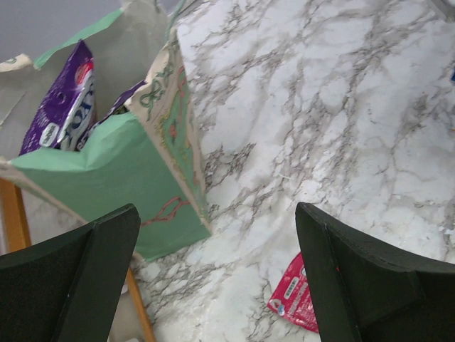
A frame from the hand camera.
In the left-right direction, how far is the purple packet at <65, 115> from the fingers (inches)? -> 6.0 inches left, roughly.
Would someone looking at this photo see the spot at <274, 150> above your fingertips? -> Yes.
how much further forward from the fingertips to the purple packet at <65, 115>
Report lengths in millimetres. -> Still 138 millimetres.
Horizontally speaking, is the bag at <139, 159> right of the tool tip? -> No.
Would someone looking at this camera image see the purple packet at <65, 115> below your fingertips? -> No.
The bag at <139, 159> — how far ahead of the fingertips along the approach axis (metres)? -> Estimated 0.078 metres.
